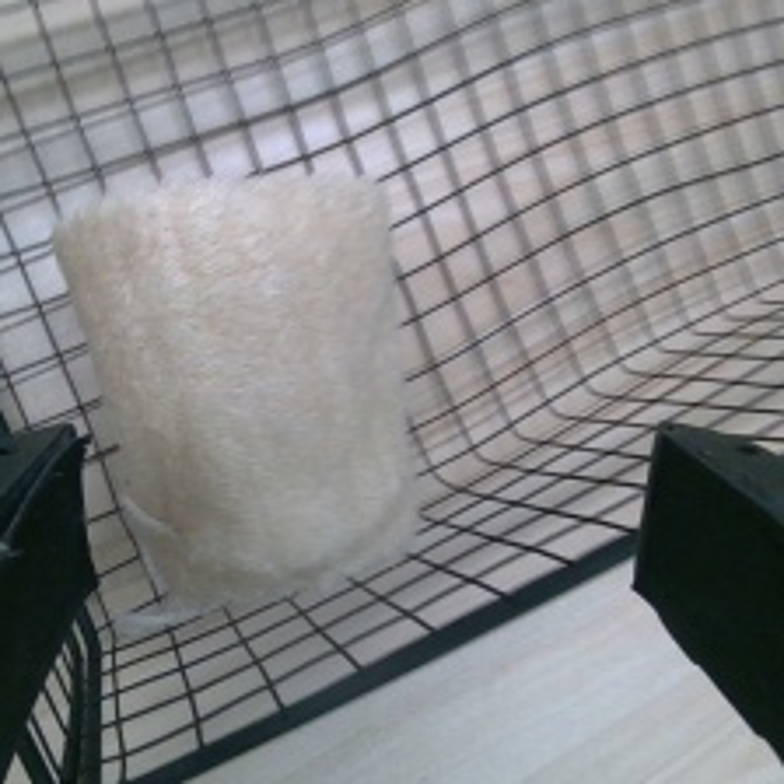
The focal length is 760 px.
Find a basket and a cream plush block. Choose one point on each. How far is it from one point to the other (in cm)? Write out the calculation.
Basket: pixel (708, 183), depth ~ 22.9 cm
Cream plush block: pixel (232, 281), depth ~ 12.8 cm
Gap across the image ~ 14.5 cm
Depth gap = 22.9 - 12.8 = 10.1 cm
Straight-line distance = sqrt(gap across the image**2 + depth gap**2) = sqrt(14.5**2 + 10.1**2) = 17.7 cm
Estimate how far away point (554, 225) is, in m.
0.217
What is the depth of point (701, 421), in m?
0.231
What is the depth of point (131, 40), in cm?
18.4
